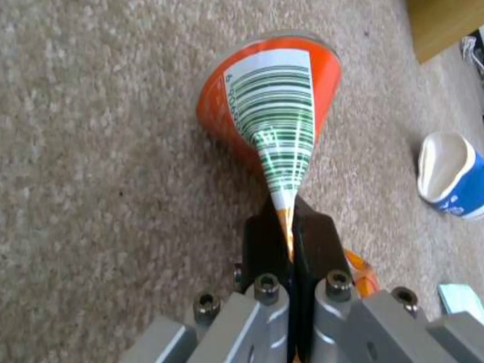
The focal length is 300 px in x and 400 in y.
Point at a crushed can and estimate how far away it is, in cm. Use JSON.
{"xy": [278, 112], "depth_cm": 11.3}
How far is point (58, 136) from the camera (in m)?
0.093
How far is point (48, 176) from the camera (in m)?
0.090
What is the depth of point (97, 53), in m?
0.107
